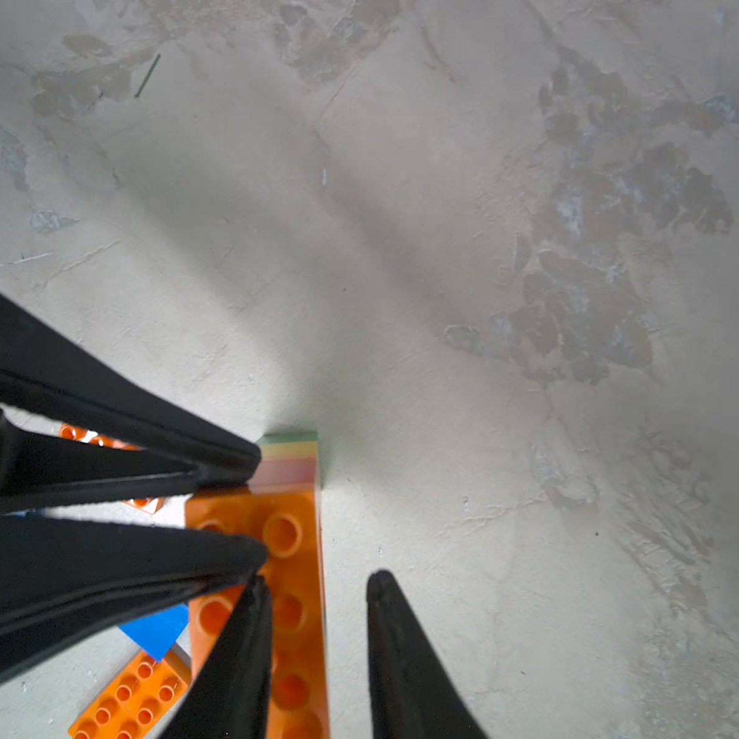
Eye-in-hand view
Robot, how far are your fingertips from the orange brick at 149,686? About 0.198 m
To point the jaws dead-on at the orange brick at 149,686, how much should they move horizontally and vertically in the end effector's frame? Left 0.095 m / down 0.160 m
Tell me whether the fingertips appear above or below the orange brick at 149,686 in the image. Above
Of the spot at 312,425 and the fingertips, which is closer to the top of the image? The spot at 312,425
